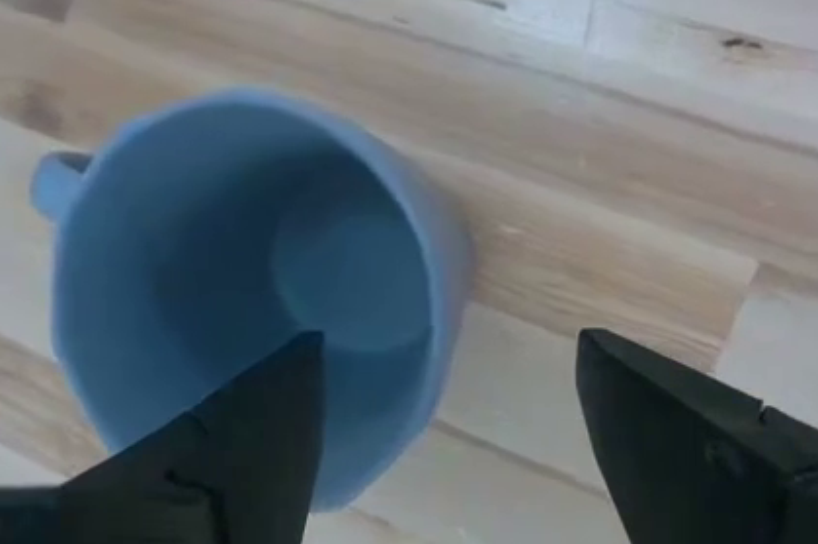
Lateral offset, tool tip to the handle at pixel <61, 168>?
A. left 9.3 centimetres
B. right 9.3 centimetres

A

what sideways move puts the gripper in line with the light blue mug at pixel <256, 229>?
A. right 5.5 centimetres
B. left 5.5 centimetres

B

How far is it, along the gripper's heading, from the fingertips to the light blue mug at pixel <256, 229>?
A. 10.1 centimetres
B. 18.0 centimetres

A

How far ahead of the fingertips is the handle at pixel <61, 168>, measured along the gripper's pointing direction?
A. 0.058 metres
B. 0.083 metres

A

